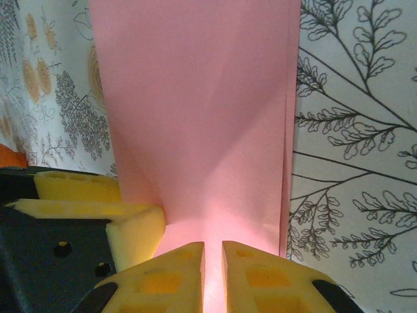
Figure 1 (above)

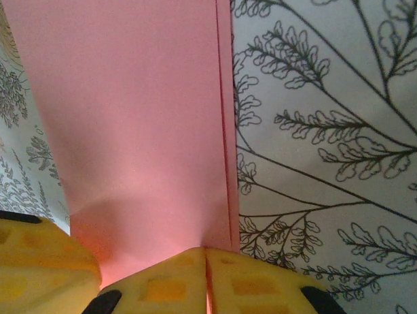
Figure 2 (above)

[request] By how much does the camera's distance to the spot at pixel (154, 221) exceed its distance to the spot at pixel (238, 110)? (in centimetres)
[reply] 3.6 cm
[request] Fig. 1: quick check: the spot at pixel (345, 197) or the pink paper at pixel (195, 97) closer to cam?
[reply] the spot at pixel (345, 197)
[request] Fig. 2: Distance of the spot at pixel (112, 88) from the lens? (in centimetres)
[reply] 8.5 cm
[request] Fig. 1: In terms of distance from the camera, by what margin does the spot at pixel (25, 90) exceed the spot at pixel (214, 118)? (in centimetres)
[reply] 16.1 cm
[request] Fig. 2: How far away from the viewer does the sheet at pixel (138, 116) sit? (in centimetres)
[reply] 8.3 cm
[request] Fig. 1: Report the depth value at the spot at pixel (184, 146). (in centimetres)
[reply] 11.4 cm
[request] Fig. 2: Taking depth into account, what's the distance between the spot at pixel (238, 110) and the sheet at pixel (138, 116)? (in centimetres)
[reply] 3.5 cm
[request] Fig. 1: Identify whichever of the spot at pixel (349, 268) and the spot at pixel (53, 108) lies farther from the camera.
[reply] the spot at pixel (53, 108)
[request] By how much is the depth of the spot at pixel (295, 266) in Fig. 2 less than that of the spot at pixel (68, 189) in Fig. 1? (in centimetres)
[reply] 6.9 cm
